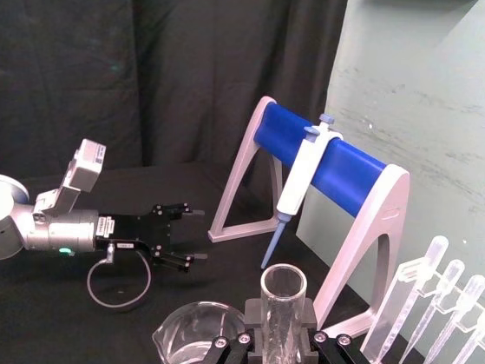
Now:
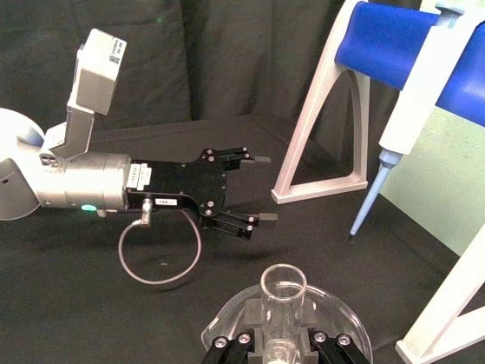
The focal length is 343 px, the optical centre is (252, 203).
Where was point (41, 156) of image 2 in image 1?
[34, 215]
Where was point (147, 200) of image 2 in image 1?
[111, 244]
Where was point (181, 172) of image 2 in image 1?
[137, 223]
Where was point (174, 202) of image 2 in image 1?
[131, 246]
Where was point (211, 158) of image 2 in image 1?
[159, 212]
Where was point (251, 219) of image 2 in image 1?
[188, 258]
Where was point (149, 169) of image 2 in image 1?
[113, 221]
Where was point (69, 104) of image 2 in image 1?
[63, 184]
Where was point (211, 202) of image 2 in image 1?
[159, 246]
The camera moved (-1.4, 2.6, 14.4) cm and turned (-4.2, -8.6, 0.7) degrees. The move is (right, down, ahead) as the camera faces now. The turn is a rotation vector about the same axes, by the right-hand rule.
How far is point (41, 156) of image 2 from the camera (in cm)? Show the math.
In image 1: (34, 215)
Lens distortion: small
Corrected for the turn = (34, 215) rotated by (4.2, 8.6, -0.7) degrees = (100, 192)
Shift in x = 100 - 41 = 59 px
Pixels from centre = 100 - 252 = -152 px
Depth = (focal length * move right - pixels from centre * move ahead) / shift = (343 * (-1.4) - (-152) * 14.4) / 59 = (-480.2 - (-2188.8)) / 59 = 1708.6 / 59 = 29.0 cm
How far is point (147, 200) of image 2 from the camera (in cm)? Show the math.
In image 1: (111, 244)
Lens distortion: small
Corrected for the turn = (111, 244) rotated by (4.2, 8.6, -0.7) degrees = (169, 219)
Shift in x = 169 - 147 = 22 px
Pixels from centre = 169 - 252 = -83 px
Depth = (focal length * move right - pixels from centre * move ahead) / shift = (343 * (-1.4) - (-83) * 14.4) / 22 = (-480.2 - (-1195.2)) / 22 = 715 / 22 = 32.5 cm
